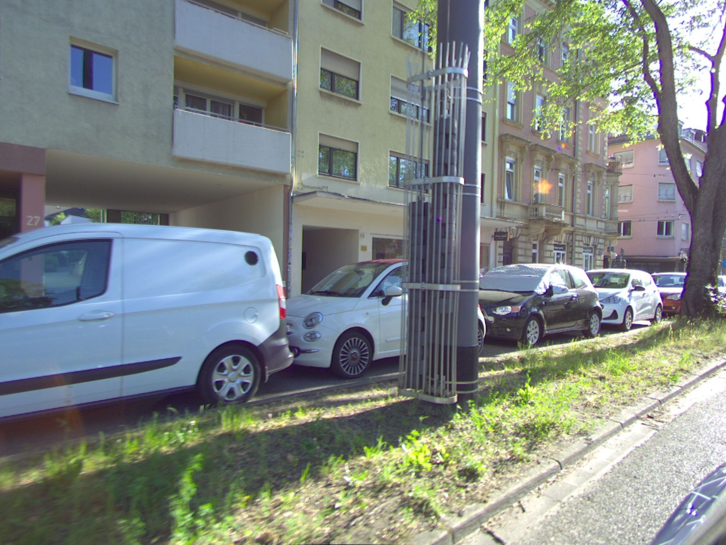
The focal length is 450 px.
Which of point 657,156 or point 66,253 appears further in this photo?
point 657,156

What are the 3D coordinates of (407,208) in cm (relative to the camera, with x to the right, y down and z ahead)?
(40, -56, 414)

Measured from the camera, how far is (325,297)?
575 cm

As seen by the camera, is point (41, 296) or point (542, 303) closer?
point (41, 296)

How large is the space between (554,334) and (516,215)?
13.9 meters

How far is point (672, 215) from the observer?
40317mm

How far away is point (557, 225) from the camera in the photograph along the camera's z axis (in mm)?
24777

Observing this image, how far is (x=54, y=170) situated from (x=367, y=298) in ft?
38.9

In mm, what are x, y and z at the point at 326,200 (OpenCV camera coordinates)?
(-1174, -2235, 14443)

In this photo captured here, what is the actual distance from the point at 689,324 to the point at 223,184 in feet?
43.4

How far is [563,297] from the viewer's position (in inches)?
351

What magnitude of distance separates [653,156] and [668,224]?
5829 mm

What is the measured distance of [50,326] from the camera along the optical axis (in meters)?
3.28

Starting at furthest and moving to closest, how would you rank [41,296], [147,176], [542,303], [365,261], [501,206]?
[501,206]
[147,176]
[542,303]
[365,261]
[41,296]

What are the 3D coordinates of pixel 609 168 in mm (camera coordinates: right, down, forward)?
(15884, -6444, 29730)

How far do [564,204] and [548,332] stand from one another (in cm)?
1685

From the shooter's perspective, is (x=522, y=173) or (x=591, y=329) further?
(x=522, y=173)

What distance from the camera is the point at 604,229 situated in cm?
2908

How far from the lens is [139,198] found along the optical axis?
740 inches

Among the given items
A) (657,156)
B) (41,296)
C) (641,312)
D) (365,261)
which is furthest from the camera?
(657,156)

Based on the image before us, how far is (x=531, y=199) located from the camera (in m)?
23.8

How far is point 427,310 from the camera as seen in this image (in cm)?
406

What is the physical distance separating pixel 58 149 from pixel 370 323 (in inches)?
360
